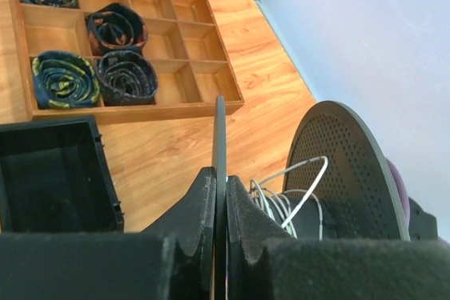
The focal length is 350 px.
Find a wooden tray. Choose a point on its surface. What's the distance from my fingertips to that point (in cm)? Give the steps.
Where the fingertips would meet: pixel (221, 179), depth: about 14.9 cm
Wooden tray: pixel (185, 52), depth: about 61.2 cm
Forward = object depth - fingertip depth = 61.2 - 14.9 = 46.3 cm
Right of the fingertips: about -6.6 cm
Down from the fingertips: about -16.7 cm
Straight-line distance = sqrt(forward^2 + right^2 + down^2) = sqrt(46.3^2 + (-6.6)^2 + (-16.7)^2) = 49.7 cm
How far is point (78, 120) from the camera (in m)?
0.42
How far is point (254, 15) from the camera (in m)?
0.83
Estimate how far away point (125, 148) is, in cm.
52.6
